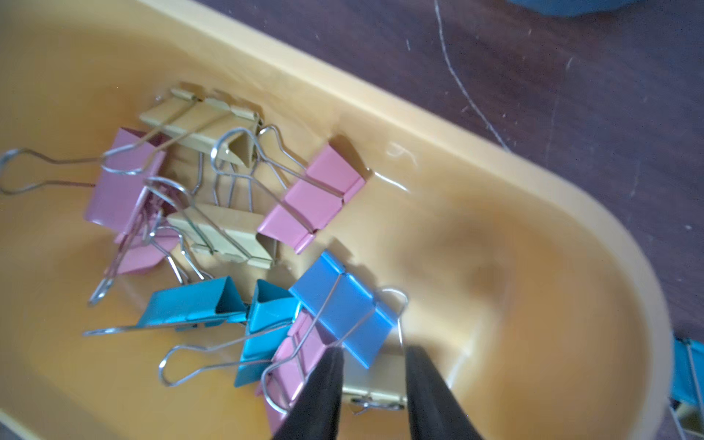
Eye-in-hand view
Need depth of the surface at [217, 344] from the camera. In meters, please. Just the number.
0.151

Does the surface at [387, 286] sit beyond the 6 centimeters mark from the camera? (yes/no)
yes

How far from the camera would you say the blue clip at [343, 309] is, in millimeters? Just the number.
127

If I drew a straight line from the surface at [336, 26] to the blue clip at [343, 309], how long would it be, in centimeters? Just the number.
13.6

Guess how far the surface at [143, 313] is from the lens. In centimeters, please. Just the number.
14.9

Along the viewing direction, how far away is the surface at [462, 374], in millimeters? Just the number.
125

